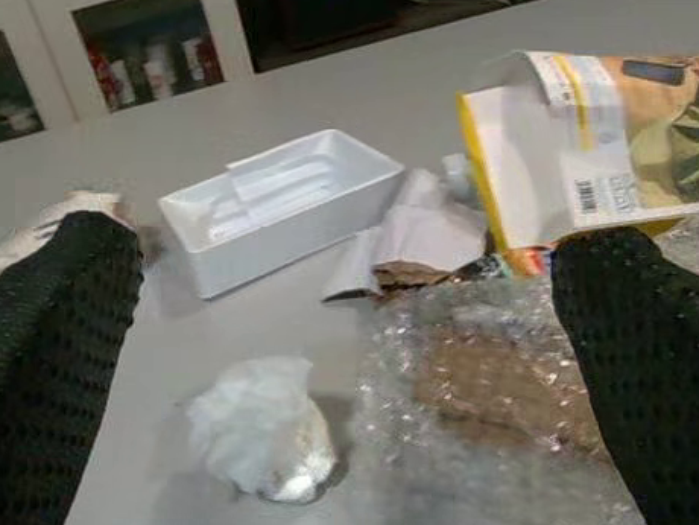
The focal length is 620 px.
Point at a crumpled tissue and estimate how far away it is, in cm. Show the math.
Location: (262, 428)
Endpoints: (241, 364), (275, 502)
Span in pixels = sqrt((275 - 241)^2 + (502 - 364)^2) = 142 px
True span: about 4.9 cm
Depth = focal length * true span / span in pixels = 620 * 4.9 / 142 = 21.4 cm
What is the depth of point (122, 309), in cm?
9.1
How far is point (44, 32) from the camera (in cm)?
104.8
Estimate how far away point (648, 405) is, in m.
0.077
